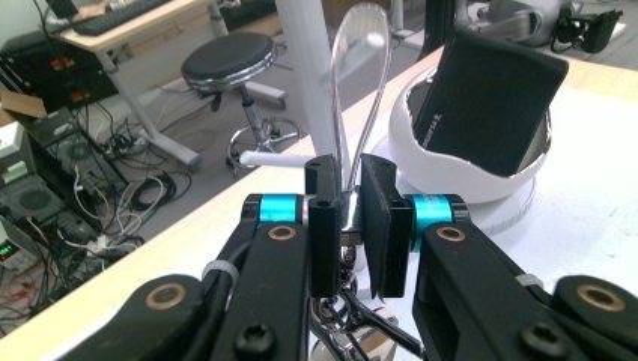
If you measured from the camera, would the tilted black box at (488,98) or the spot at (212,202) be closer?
The tilted black box at (488,98).
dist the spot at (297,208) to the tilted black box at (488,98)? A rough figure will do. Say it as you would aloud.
Twenty-three centimetres.
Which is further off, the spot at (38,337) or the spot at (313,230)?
The spot at (38,337).
